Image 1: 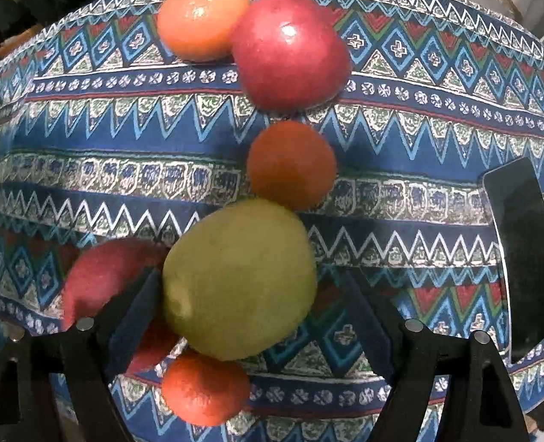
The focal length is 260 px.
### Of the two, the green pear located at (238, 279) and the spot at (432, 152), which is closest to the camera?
the green pear located at (238, 279)

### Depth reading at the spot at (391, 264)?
15.1 centimetres

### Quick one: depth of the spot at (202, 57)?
14.5 centimetres

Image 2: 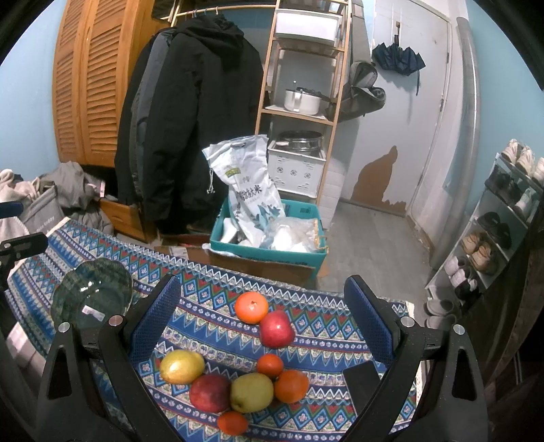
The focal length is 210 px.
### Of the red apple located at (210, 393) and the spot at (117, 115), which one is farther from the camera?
the spot at (117, 115)

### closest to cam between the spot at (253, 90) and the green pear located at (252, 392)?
the green pear located at (252, 392)

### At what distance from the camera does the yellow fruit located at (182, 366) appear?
24.7 centimetres

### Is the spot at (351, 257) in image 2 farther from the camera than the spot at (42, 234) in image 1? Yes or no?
yes

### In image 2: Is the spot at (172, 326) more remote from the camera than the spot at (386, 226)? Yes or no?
no

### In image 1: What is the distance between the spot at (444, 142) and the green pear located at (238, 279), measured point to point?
17.0 centimetres

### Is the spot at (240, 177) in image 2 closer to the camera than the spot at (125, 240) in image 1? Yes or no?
no

